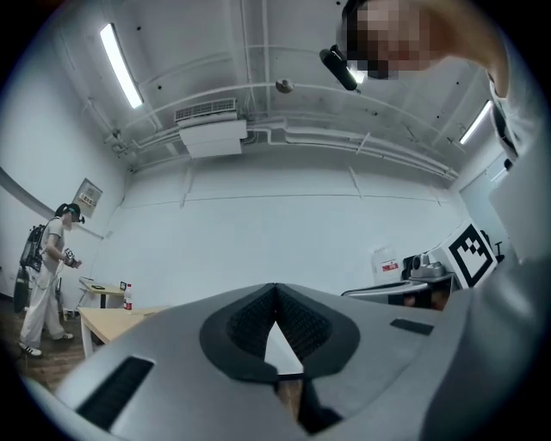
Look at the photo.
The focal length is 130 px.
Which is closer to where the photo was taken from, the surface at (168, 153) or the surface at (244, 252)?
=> The surface at (244, 252)
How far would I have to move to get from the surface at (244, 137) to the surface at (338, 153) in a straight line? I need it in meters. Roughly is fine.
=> Approximately 1.8 m
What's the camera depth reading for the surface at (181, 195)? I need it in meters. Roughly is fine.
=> Approximately 1.8 m
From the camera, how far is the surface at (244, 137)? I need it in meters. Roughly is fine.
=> Approximately 1.7 m
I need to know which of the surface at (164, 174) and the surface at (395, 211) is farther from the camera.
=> The surface at (164, 174)
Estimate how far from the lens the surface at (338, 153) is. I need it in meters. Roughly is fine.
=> Approximately 2.3 m
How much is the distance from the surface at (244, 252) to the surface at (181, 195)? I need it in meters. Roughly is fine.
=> Approximately 1.4 m
